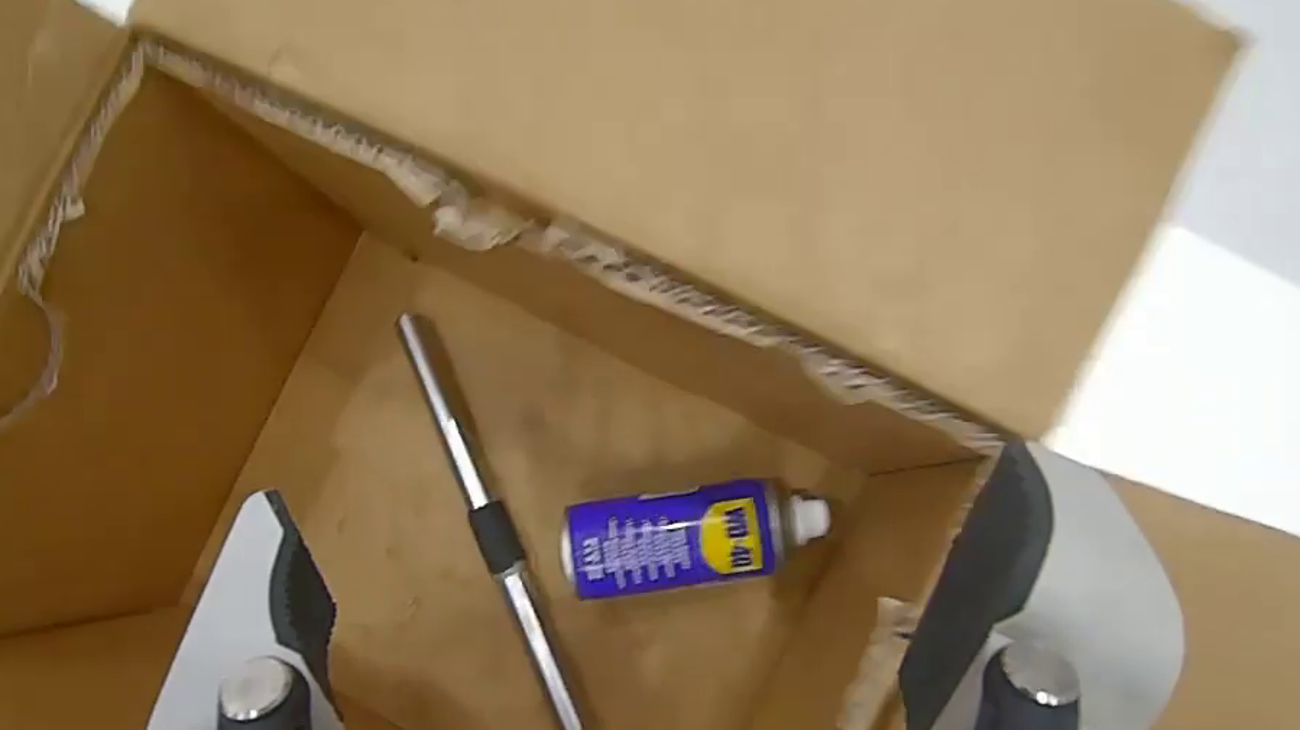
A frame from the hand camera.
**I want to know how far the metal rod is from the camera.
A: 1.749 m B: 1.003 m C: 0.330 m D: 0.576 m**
C

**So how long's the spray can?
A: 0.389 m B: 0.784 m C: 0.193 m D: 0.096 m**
D

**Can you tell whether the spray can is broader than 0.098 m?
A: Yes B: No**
B

